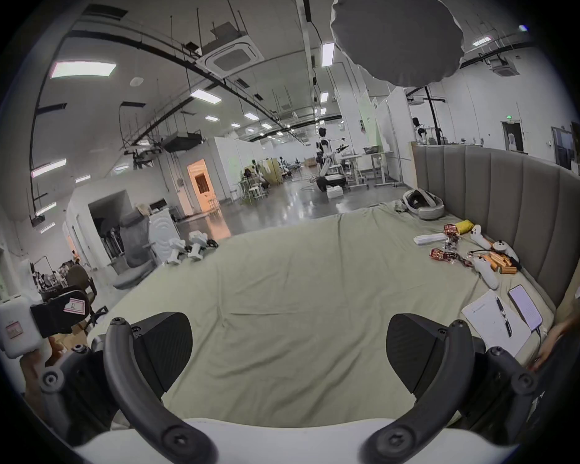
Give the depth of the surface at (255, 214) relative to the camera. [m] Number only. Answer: 4.142
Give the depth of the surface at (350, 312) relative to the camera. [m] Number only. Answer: 0.417
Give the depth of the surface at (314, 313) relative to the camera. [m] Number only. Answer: 0.451
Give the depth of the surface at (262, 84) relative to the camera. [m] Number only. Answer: 5.919
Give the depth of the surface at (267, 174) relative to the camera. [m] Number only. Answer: 7.431
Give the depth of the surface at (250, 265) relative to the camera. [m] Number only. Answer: 0.808
